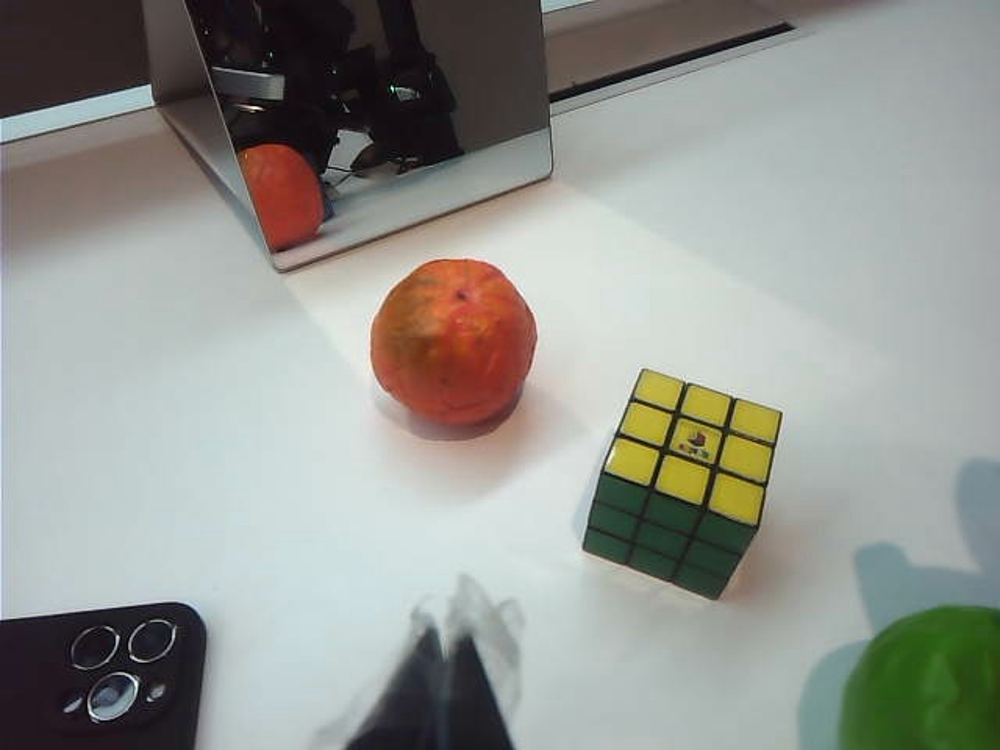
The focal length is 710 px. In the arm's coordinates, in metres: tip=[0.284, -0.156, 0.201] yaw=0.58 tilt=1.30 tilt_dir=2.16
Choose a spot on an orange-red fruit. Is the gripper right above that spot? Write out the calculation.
Orange-red fruit: at (453, 342)
Where the gripper would land: below the picture
Gap right in the picture ≈ -0.019 m
Gap up in the picture ≈ 0.174 m
Picture right, in the arm's axes = (cos(yaw), sin(yaw)) = (cos(0.58), sin(0.58)) = (0.836, 0.548)
Picture up, in the arm's axes = (-sin(yaw), cos(yaw)) = (-0.548, 0.836)
Move = gap right × picture right + gap up × picture up = -0.019 × (0.836, 0.548) + 0.174 × (-0.548, 0.836) = (-0.111, 0.135) m
Target = tip + move = (0.284, -0.156) + (-0.111, 0.135) = (0.173, -0.021) m
Length of the move = √((-0.111)² + 0.135²) = 0.175 m
Lined up (within 0.02 m)? 0.175 ≥ 0.02, so no
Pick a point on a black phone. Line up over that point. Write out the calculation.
Black phone: at (94, 671)
Where the gripper would land: below the picture
Gap right in the picture ≈ -0.138 m
Gap up in the picture ≈ 0.062 m
Picture right, in the arm's axes = (cos(yaw), sin(yaw)) = (cos(0.58), sin(0.58)) = (0.836, 0.548)
Picture up, in the arm's axes = (-sin(yaw), cos(yaw)) = (-0.548, 0.836)
Move = gap right × picture right + gap up × picture up = -0.138 × (0.836, 0.548) + 0.062 × (-0.548, 0.836) = (-0.149, -0.024) m
Target = tip + move = (0.284, -0.156) + (-0.149, -0.024) = (0.135, -0.180) m
Length of the move = √((-0.149)² + (-0.024)²) = 0.151 m
Lined up already (within 0.02 m)? 0.151 ≥ 0.02, so no
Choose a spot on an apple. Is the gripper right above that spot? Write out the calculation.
Apple: at (927, 686)
Where the gripper would land: below the picture
Gap right in the picture ≈ 0.140 m
Gap up in the picture ≈ 0.054 m
Picture right, in the arm's axes = (cos(yaw), sin(yaw)) = (cos(0.58), sin(0.58)) = (0.836, 0.548)
Picture up, in the arm's axes = (-sin(yaw), cos(yaw)) = (-0.548, 0.836)
Move = gap right × picture right + gap up × picture up = 0.140 × (0.836, 0.548) + 0.054 × (-0.548, 0.836) = (0.087, 0.122) m
Target = tip + move = (0.284, -0.156) + (0.087, 0.122) = (0.371, -0.034) m
Length of the move = √(0.087² + 0.122²) = 0.150 m
Lined up (within 0.02 m)? 0.150 ≥ 0.02, so no
